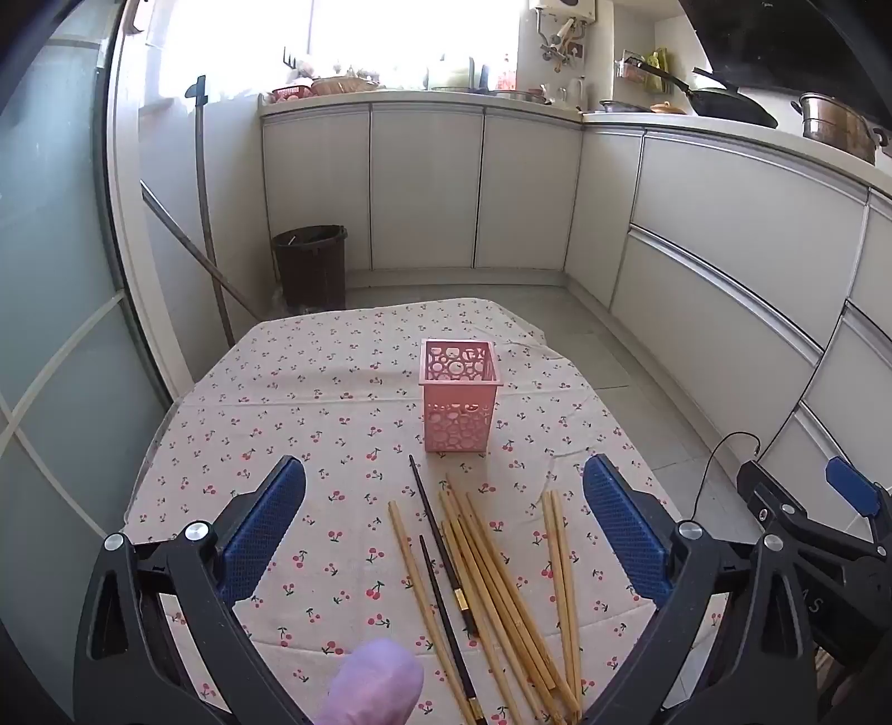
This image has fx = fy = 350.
farther from lens, the dark waste bin at 308,252 or the wooden chopstick at 419,593	the dark waste bin
the pink basket at 463,416 aperture needed	6.8 centimeters
max dimension of the pink basket at 463,416	12.0 centimeters
the black chopstick at 438,540 z-depth	28.2 centimeters
